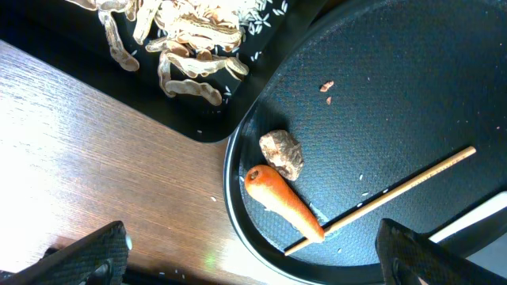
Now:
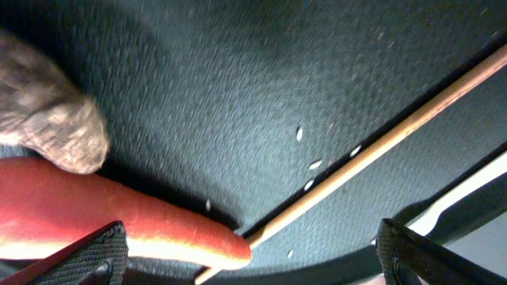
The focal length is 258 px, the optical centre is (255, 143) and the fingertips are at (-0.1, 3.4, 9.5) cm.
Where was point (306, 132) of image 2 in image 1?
[364, 177]
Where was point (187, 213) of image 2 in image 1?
[304, 205]
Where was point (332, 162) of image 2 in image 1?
[373, 194]
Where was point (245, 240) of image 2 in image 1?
[323, 229]
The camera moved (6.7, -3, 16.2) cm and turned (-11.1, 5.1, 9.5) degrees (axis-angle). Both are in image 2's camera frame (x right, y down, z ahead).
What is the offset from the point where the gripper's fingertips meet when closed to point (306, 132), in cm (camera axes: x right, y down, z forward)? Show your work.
Match in image 1: (364, 177)
Lens distortion: small
Corrected for the turn = (364, 177) rotated by (11.1, -5.1, -9.5) degrees = (338, 111)
Shift in x = 338 - 306 = 32 px
Pixels from centre = 338 - 255 = 83 px
Depth = (focal length × move right - pixels from centre × move ahead) / shift = (258 × 6.7 - 83 × 16.2) / 32 = (1728.6 - 1344.6) / 32 = 384 / 32 = 12.0 cm
Right of the camera = (x - centre x) × depth / focal length = (306 - 255) × 12.0 / 258 = 2.4 cm
Down from the camera = (y - centre y) × depth / focal length = (132 - 143) × 12.0 / 258 = -0.5 cm
Offset = (right, down, depth) - fingertips = (2.4, -0.5, 12.0) - (-0.1, 3.4, 9.5) = (2.5, -3.9, 2.5) cm
Between the fingers? no
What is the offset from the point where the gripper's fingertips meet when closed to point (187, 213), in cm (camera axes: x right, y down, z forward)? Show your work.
Match in image 1: (304, 205)
Lens distortion: small
Corrected for the turn = (304, 205) rotated by (11.1, -5.1, -9.5) degrees = (285, 147)
Shift in x = 285 - 187 = 98 px
Pixels from centre = 285 - 255 = 30 px
Depth = (focal length × move right - pixels from centre × move ahead) / shift = (258 × 6.7 - 30 × 16.2) / 98 = (1728.6 - 486) / 98 = 1242.6 / 98 = 12.7 cm
Right of the camera = (x - centre x) × depth / focal length = (187 - 255) × 12.7 / 258 = -3.3 cm
Down from the camera = (y - centre y) × depth / focal length = (213 - 143) × 12.7 / 258 = 3.4 cm
Offset = (right, down, depth) - fingertips = (-3.3, 3.4, 12.7) - (-0.1, 3.4, 9.5) = (-3.2, 0.0, 3.2) cm
Between the fingers? no
